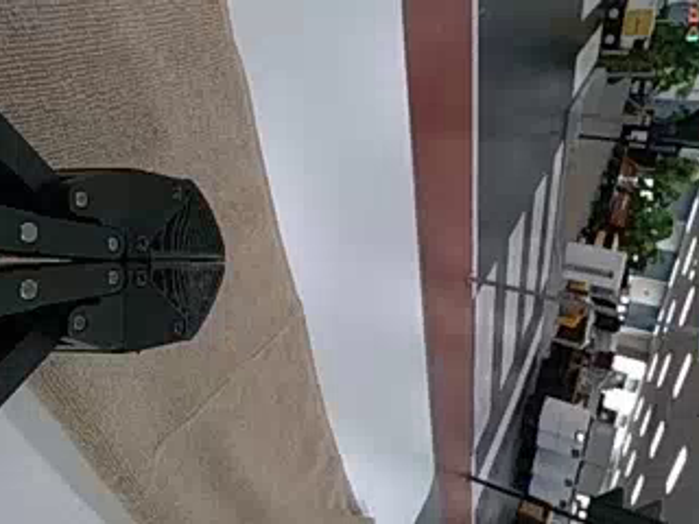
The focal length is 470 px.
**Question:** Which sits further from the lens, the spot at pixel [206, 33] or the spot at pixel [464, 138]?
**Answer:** The spot at pixel [464, 138]

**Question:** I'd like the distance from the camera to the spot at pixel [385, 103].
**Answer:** 0.43 m

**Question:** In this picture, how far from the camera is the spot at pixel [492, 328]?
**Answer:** 4.76 m

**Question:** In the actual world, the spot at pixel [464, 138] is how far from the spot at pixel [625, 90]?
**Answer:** 7.88 m

